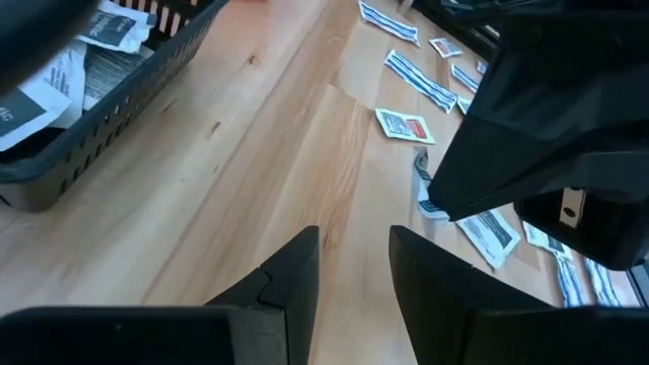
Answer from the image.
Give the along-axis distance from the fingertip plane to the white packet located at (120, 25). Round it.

Only counting the approach direction, the white packet located at (120, 25) is forward of the fingertip plane by 10 centimeters.

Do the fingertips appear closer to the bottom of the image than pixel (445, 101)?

Yes.

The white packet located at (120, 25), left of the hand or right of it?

With the gripper as reference, the white packet located at (120, 25) sits to the left.

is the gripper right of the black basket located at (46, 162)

yes

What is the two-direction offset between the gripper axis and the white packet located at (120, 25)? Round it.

To line the gripper up with the white packet located at (120, 25) in its own frame, it should move 12 centimeters left and 8 centimeters up.

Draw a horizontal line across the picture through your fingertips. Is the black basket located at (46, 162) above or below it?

The black basket located at (46, 162) appears above the fingertips in the picture.

